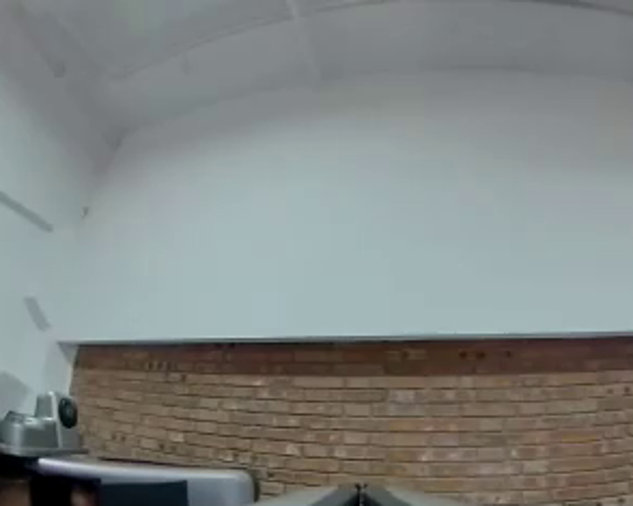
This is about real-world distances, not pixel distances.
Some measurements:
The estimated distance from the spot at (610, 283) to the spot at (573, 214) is 0.36 meters.
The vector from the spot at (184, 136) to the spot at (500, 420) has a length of 2.57 meters.
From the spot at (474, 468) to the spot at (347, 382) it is 0.64 meters.
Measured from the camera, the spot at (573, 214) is 1.25 meters away.
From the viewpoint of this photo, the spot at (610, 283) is 1.05 meters away.
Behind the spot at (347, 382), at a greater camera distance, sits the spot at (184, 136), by 1.00 meters.
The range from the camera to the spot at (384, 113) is 1.84 meters.
